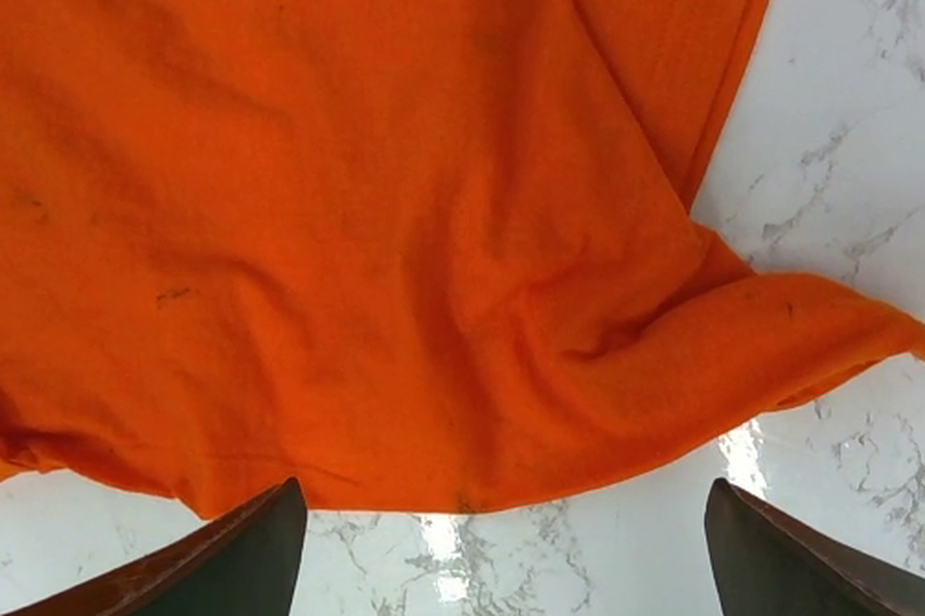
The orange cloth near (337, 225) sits 14.6 cm from the gripper's fingertips.
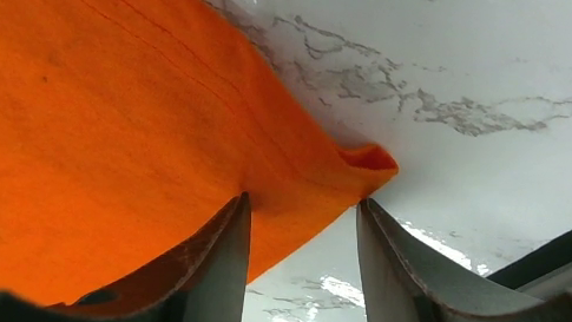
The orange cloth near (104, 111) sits 6.7 cm from the gripper's fingertips.
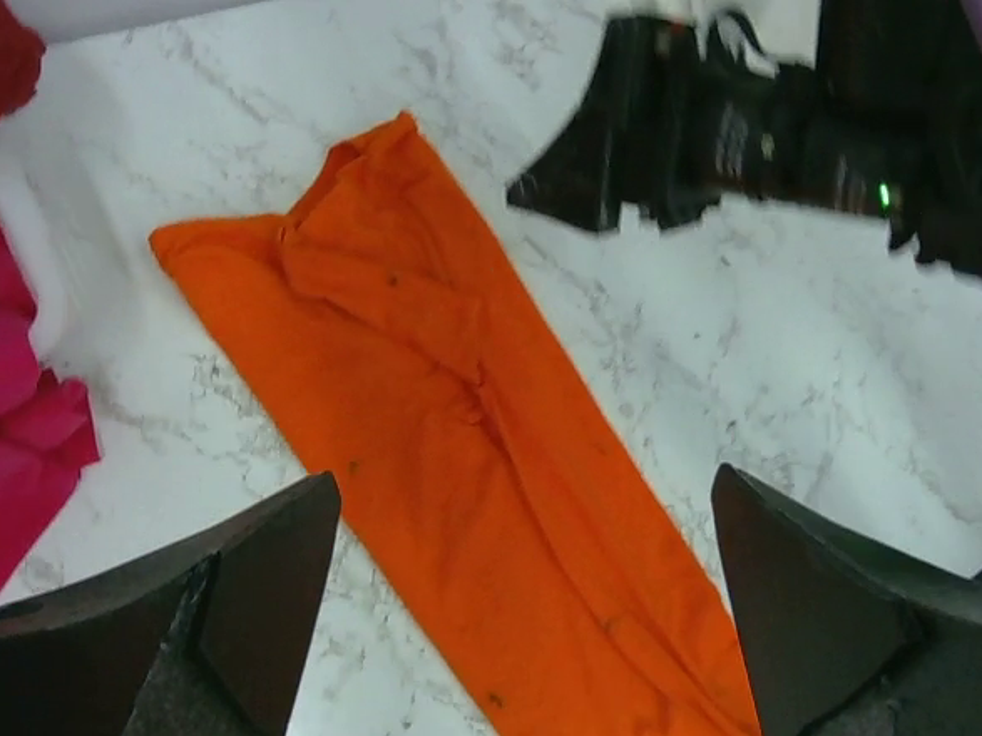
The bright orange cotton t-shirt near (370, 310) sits 35.0 cm from the gripper's fingertips.
